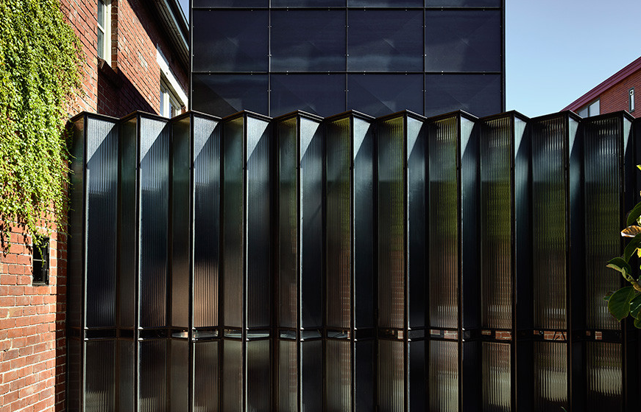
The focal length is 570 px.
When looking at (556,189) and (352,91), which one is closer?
(556,189)

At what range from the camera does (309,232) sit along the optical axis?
785cm

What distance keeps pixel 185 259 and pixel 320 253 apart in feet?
5.99

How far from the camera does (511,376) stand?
25.1ft

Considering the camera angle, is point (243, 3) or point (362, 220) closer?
point (362, 220)

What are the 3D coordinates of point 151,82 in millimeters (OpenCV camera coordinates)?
(-3650, -2651, 12163)

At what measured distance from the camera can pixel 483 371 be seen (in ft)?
25.8

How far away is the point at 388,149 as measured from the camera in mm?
8054

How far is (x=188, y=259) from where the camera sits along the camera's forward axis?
7.58 metres

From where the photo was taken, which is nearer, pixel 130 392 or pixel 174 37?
pixel 130 392

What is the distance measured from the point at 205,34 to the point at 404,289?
700 cm

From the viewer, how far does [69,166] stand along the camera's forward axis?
7.44 meters

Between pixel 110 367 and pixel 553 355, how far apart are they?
5.82 m

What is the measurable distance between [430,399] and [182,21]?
9.97 meters

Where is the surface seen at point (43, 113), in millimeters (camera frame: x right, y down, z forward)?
(-3278, -1099, 6660)

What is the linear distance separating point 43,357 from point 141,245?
1761mm

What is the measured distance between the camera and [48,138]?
6783 millimetres

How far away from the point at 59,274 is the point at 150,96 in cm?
565

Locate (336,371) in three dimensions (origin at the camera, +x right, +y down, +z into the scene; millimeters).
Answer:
(213, 2200, 7736)

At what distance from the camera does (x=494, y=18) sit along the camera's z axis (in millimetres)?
11793

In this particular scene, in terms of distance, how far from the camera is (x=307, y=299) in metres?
7.78
